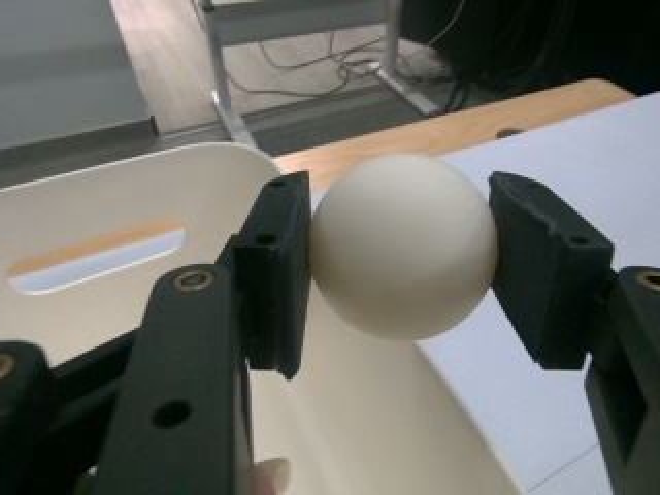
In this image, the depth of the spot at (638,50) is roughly 53.7 inches.
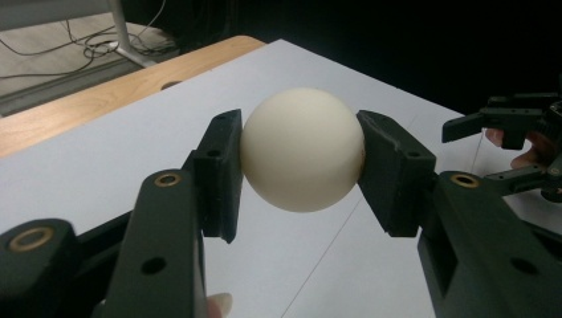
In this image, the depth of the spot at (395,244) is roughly 10.6 inches.
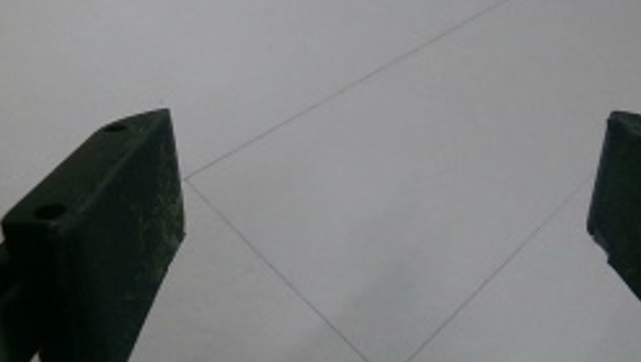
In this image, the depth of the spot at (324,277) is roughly 6.5 inches.
